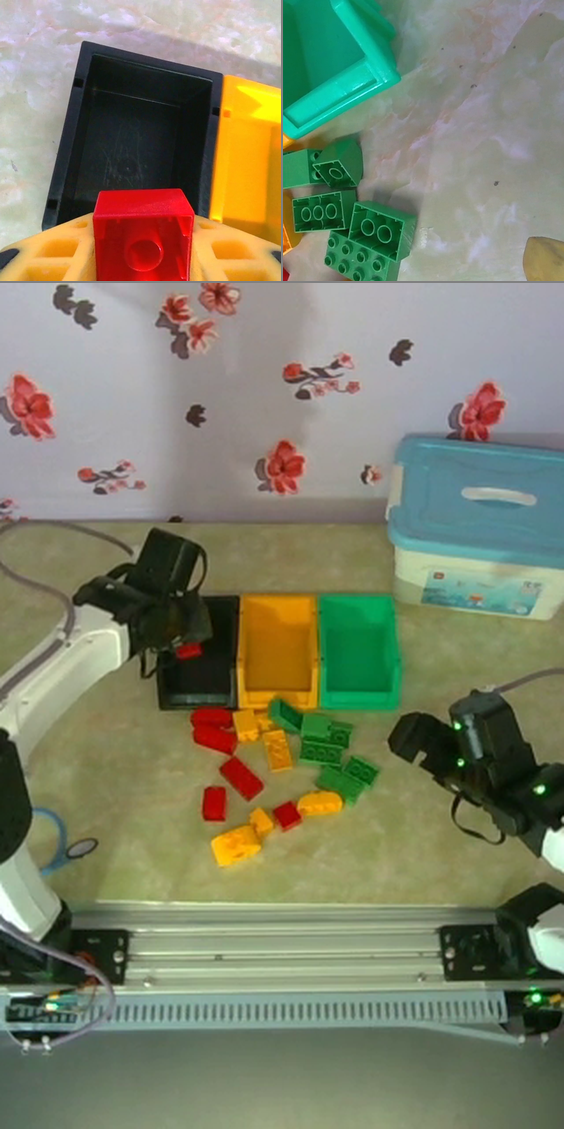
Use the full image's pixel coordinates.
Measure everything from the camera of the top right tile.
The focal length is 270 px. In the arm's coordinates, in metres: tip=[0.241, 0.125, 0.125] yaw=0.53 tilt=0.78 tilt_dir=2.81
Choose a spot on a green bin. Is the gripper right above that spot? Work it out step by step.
Green bin: pixel (344, 94)
Going straight down, the gripper lands at: (489, 215)
Offset right in the picture ≈ -0.096 m
Offset up in the picture ≈ 0.095 m
Picture right, in the arm's axes = (cos(yaw), sin(yaw)) = (cos(0.53), sin(0.53)) = (0.863, 0.506)
Picture up, in the arm's axes = (-sin(yaw), cos(yaw)) = (-0.506, 0.863)
Move = offset right × picture right + offset up × picture up = -0.096 × (0.863, 0.506) + 0.095 × (-0.506, 0.863) = (-0.131, 0.033) m
New position = tip + move = (0.241, 0.125) + (-0.131, 0.033) = (0.110, 0.158) m
Distance to move = √((-0.131)² + 0.033²) = 0.135 m
Lined up (within 0.02 m)? 0.135 ≥ 0.02, so no
